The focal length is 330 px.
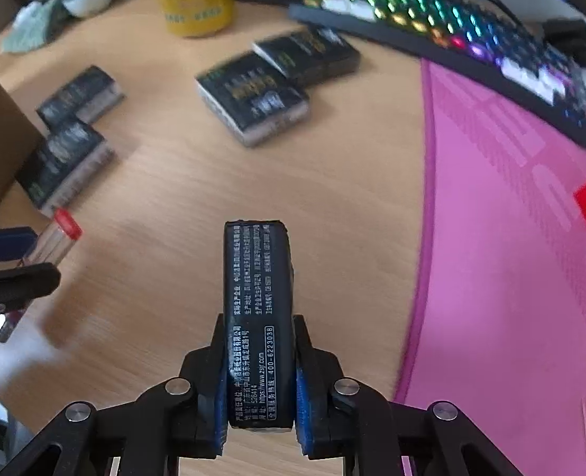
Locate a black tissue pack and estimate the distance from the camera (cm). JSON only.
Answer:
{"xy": [257, 323], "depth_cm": 9.4}

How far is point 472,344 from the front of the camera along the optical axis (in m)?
0.157

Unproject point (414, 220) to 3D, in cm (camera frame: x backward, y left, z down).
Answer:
(-18.5, -7.3, -1.1)

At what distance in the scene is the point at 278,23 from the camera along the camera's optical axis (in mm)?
267

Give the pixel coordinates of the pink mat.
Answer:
(521,212)

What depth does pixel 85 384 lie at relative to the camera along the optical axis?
134 mm

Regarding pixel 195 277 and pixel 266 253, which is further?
pixel 195 277

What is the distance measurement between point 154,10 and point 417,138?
1.061 ft

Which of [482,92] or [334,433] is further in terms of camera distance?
[482,92]

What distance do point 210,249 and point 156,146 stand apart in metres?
0.090

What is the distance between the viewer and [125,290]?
0.522 feet

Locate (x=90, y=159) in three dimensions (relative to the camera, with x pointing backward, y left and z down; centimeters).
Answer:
(-18.0, 13.1, -5.5)

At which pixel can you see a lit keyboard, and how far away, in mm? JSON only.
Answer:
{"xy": [442, 28], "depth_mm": 232}

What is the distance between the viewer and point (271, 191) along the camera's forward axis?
0.188m

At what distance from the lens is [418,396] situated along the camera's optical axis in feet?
0.474

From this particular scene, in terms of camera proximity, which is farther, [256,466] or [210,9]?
[210,9]

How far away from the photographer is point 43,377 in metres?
0.132

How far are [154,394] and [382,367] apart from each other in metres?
0.117

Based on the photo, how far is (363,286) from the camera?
0.168m

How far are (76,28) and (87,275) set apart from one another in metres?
0.363
